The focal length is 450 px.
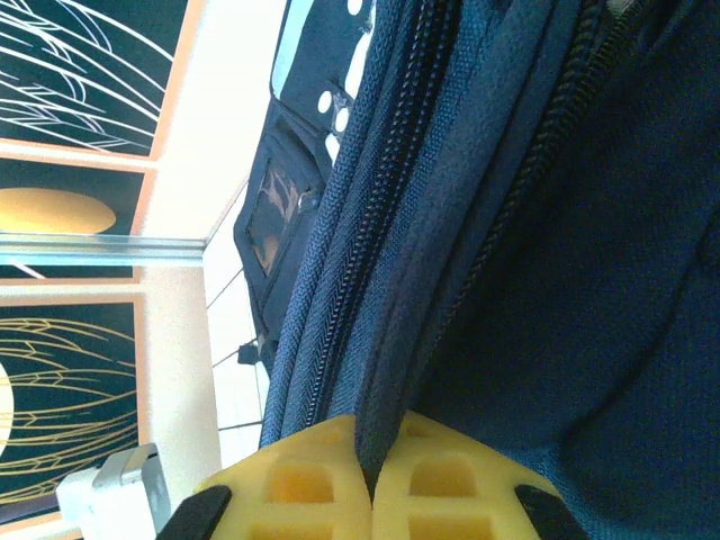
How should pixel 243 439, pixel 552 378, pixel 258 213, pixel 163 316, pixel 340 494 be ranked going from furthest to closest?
1. pixel 163 316
2. pixel 243 439
3. pixel 258 213
4. pixel 552 378
5. pixel 340 494

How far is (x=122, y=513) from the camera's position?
20.8 cm

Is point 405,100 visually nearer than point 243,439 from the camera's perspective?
Yes

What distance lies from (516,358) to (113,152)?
572mm

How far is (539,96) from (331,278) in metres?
0.051

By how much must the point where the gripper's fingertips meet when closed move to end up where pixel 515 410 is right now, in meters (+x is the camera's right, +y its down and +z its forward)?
(0.037, -0.001, 0.017)

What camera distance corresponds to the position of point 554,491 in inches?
2.44

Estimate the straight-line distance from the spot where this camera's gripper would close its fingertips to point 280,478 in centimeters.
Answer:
2.8

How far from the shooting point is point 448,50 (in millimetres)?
82

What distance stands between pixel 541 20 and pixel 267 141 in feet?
1.023

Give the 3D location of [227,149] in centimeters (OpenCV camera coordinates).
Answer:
(-16.8, -16.1, 56.6)

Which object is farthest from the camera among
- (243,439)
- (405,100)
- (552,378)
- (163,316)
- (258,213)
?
(163,316)

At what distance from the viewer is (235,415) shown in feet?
2.064

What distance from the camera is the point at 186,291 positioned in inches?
32.18

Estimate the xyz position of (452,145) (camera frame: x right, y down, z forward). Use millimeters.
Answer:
(15, -21, 70)

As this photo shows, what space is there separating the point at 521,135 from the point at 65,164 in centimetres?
62.3

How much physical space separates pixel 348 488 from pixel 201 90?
1.585 ft

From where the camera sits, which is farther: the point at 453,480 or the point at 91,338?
the point at 91,338

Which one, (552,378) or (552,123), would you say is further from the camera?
(552,378)

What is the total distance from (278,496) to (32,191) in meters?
0.682

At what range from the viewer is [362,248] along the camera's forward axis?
9.0cm

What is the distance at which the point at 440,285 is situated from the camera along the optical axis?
0.070 m

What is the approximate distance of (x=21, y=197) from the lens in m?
0.591

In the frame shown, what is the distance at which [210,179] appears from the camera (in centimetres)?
63.3

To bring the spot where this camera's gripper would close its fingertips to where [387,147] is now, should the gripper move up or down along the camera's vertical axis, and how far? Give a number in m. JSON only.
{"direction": "up", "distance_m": 0.059}

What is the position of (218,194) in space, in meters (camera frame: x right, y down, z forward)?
(-0.215, -0.123, 0.676)

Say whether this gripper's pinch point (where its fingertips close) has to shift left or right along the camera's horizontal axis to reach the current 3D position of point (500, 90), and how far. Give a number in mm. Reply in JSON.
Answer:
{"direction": "right", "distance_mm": 20}
